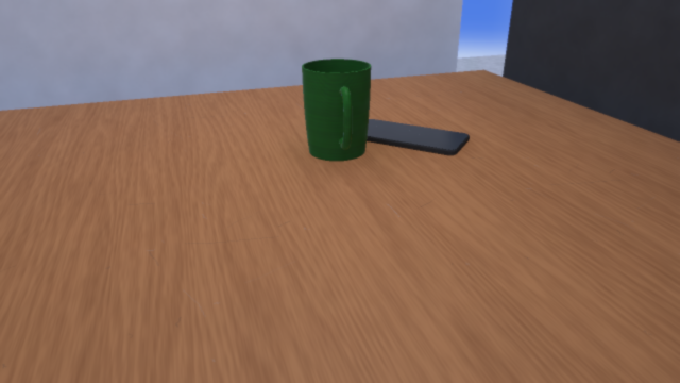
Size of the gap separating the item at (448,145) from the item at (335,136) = 1.0 centimetres
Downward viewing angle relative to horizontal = 26°
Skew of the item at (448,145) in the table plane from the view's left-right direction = 28°
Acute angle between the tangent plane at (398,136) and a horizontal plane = 2°
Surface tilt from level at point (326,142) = 85°
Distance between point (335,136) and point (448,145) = 15.4 centimetres
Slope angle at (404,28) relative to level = 90°
